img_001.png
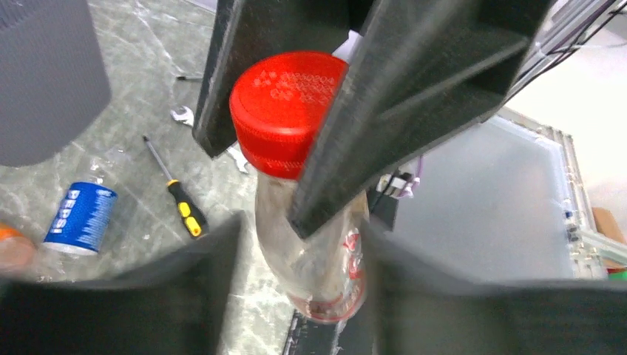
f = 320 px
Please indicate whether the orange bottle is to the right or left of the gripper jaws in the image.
Left.
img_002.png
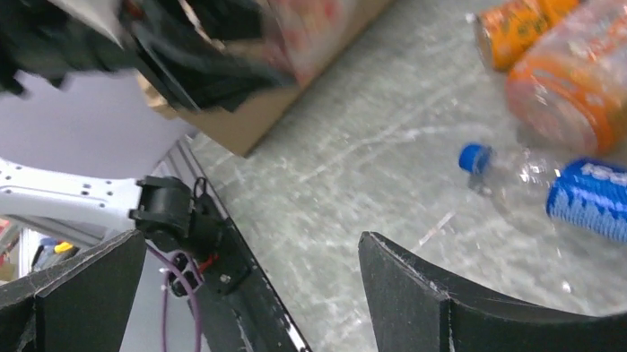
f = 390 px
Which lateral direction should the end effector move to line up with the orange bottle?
Right.
